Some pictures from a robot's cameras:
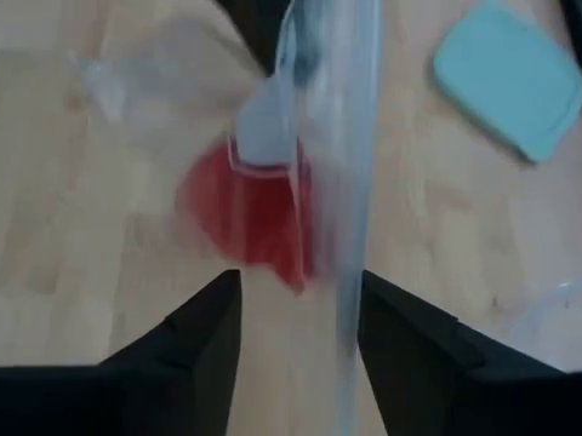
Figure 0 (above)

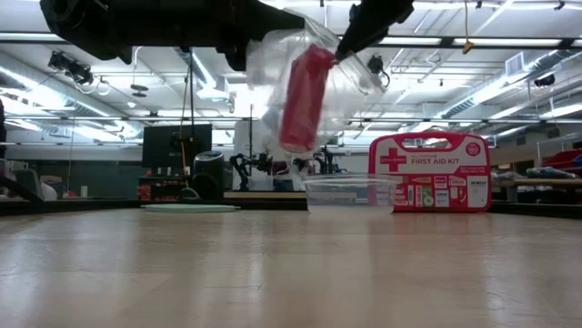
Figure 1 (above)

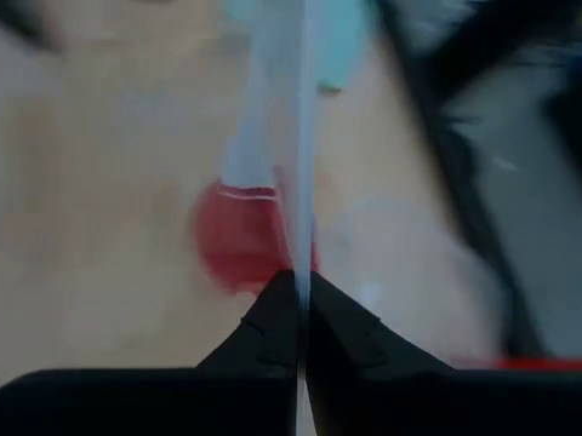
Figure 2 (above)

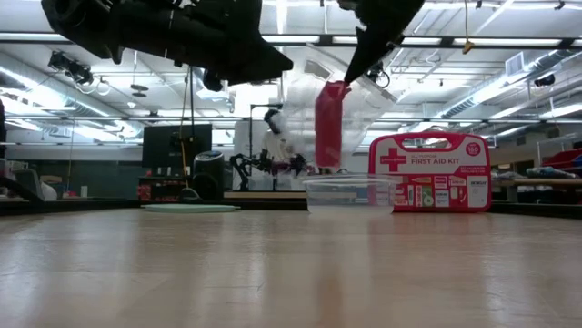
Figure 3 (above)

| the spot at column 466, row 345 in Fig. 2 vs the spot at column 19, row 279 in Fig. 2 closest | the spot at column 19, row 279 in Fig. 2 |
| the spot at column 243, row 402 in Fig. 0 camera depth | 11 in |
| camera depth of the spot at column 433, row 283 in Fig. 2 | 15 in |
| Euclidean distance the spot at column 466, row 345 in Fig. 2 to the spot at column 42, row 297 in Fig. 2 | 14 in |
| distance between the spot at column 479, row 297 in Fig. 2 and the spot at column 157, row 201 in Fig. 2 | 13 in |
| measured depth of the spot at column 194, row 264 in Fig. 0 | 12 in |
